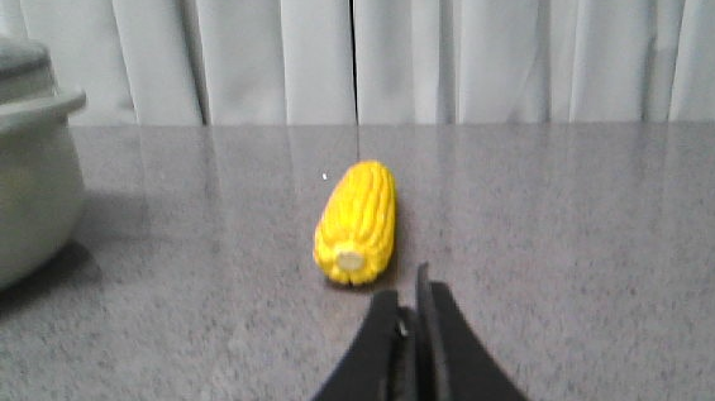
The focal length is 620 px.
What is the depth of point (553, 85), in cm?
77.8
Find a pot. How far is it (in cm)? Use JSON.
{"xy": [41, 172], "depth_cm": 39.3}
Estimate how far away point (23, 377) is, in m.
0.323
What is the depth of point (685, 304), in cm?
37.2
